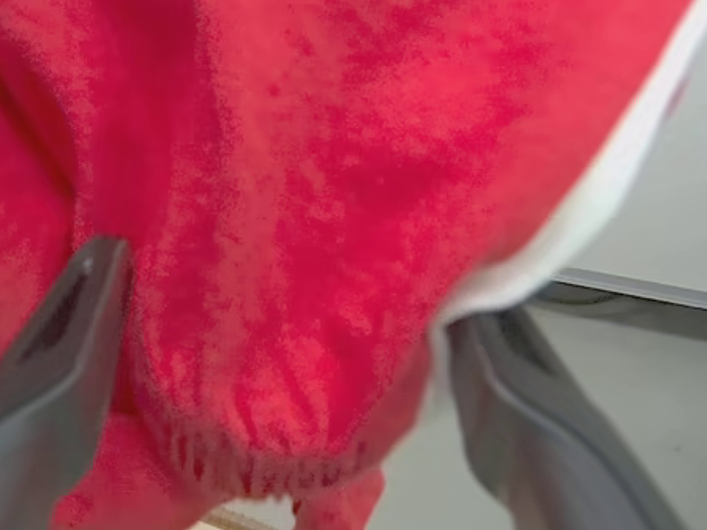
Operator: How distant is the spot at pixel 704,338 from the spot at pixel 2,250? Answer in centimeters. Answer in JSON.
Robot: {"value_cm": 81.4}
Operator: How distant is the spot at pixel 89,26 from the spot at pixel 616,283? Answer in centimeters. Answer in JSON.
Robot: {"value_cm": 72.7}
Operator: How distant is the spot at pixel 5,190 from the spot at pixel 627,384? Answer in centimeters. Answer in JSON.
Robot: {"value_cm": 74.1}
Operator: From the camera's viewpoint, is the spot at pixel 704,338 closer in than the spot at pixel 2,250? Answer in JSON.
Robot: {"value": false}
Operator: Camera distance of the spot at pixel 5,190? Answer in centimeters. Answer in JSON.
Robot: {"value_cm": 10.4}
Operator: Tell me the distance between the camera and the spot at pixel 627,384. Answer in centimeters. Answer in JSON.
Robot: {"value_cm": 76.6}
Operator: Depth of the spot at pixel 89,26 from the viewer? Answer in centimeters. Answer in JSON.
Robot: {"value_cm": 9.3}
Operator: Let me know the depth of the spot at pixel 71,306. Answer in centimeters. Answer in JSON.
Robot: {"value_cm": 8.8}
